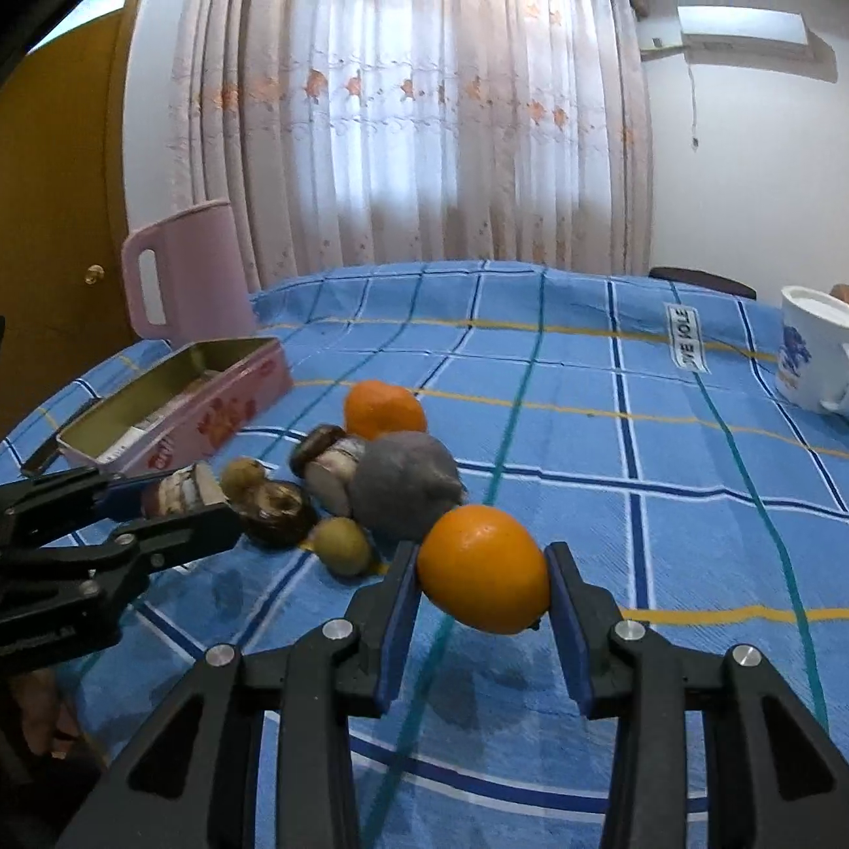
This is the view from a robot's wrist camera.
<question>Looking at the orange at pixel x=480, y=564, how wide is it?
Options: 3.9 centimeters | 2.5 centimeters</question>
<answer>3.9 centimeters</answer>
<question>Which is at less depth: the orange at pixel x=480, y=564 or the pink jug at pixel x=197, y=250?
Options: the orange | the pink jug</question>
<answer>the orange</answer>
